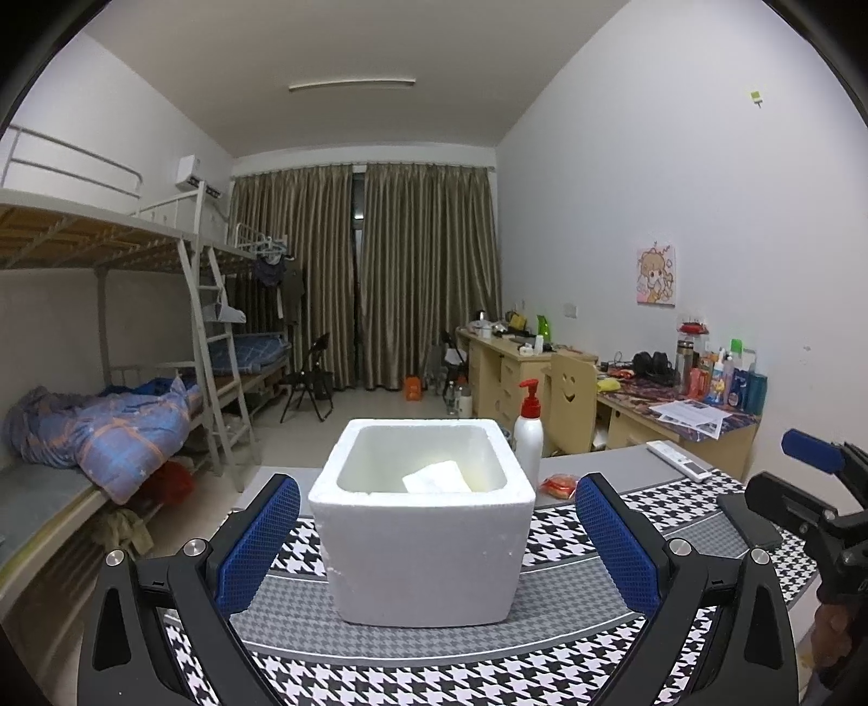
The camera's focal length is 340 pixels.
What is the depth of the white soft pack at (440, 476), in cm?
38.5
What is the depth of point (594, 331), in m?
2.013
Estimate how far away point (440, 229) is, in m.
3.648
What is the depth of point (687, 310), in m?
1.204
